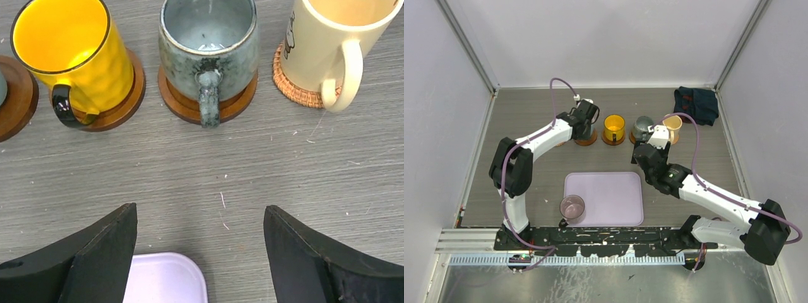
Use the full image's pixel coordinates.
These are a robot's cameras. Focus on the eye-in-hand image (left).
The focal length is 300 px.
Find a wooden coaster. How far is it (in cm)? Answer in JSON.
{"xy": [5, 110], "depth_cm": 33.2}
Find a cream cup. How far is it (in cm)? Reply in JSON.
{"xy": [340, 35], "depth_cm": 23.1}
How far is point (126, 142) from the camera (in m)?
0.32
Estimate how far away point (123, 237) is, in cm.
12.5
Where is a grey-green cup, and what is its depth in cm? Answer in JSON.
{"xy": [208, 43], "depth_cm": 32.3}
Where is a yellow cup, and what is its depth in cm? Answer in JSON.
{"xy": [71, 54], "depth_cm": 32.3}
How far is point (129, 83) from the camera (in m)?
0.32
